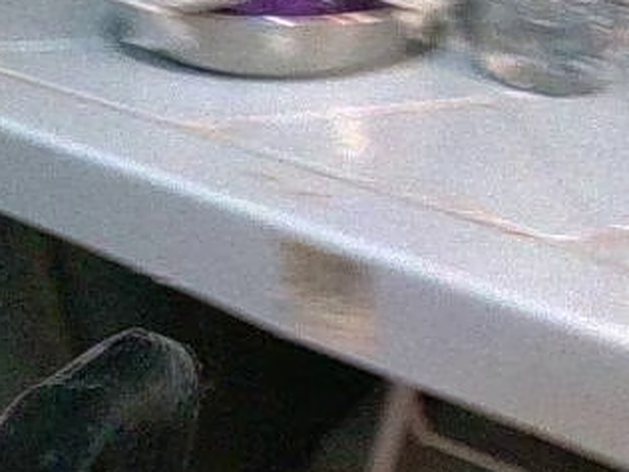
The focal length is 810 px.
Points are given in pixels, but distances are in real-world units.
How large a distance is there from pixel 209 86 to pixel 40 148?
7.8 cm

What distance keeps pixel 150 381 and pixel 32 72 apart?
30.7 cm

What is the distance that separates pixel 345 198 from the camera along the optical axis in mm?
257

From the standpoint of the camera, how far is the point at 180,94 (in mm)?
339

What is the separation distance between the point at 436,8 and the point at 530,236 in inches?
5.93

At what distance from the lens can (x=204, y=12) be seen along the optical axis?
13.16 inches

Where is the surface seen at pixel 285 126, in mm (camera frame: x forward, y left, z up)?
(309, 10, 40)

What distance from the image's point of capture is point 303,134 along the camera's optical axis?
303mm

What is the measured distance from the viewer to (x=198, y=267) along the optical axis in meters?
0.270

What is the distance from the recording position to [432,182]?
0.875ft

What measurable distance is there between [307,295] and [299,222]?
0.072 feet

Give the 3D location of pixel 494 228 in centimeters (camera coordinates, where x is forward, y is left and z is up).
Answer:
(23.9, -5.4, 0.2)

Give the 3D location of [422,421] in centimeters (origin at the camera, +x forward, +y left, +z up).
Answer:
(94.5, -13.0, -22.2)

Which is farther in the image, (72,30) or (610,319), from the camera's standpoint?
(72,30)

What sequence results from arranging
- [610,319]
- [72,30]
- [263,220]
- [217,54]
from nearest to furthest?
[610,319], [263,220], [217,54], [72,30]

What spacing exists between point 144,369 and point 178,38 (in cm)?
27.2

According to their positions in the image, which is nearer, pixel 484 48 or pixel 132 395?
pixel 132 395

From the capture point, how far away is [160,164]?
0.917 ft

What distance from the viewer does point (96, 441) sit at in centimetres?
6.9

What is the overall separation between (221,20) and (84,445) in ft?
0.917

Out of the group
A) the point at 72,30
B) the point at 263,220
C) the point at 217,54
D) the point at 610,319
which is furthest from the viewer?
the point at 72,30

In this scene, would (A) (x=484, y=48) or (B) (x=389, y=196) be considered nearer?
(B) (x=389, y=196)

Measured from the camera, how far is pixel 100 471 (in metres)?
0.069
